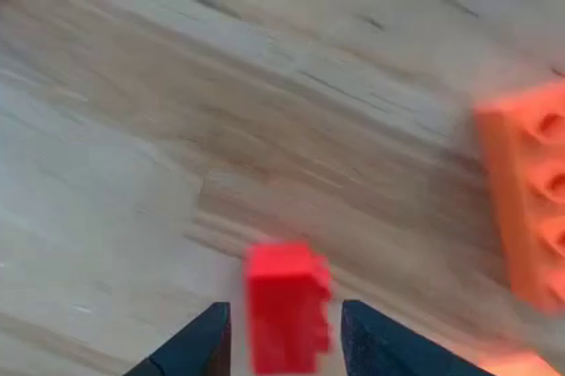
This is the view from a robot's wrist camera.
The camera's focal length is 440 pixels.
(1) On which side of the orange two-by-four studded brick near (557,130), right or left as the camera sees it, should a brace go so it doesn't tip when the gripper pushes it sideways?
A. right B. left
Solution: A.
(2) If your gaze crosses the photo side to side and lands on the orange two-by-four studded brick near (557,130) later than the red block near (287,271), which edge is it heading toward, right or left?
A. left B. right
Solution: B.
(3) Using top-left origin pixel coordinates, which of the red block near (287,271) or the orange two-by-four studded brick near (557,130) has the minimum vertical coordinate?
A. the orange two-by-four studded brick B. the red block
Solution: A.
